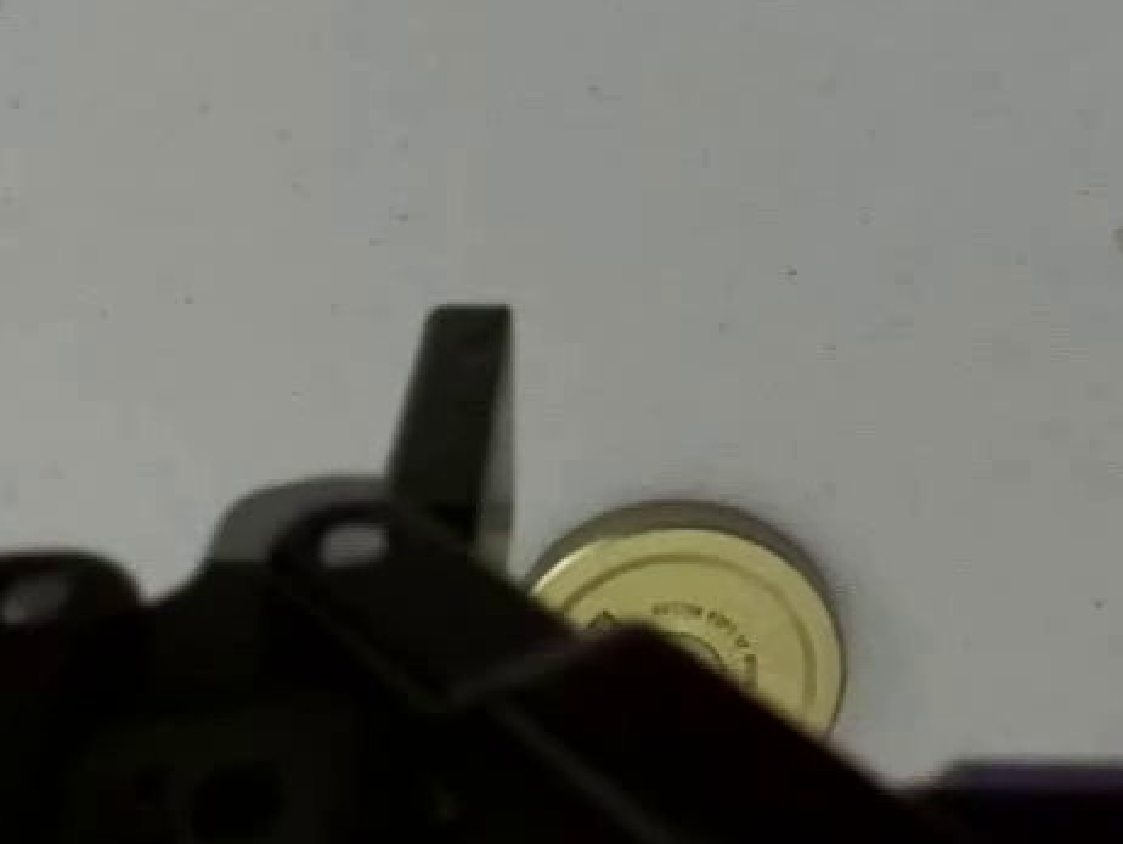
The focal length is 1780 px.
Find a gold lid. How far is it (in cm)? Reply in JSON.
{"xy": [674, 565], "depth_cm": 32.9}
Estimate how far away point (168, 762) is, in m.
0.11
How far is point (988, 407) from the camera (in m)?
0.33
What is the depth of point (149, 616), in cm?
11.1
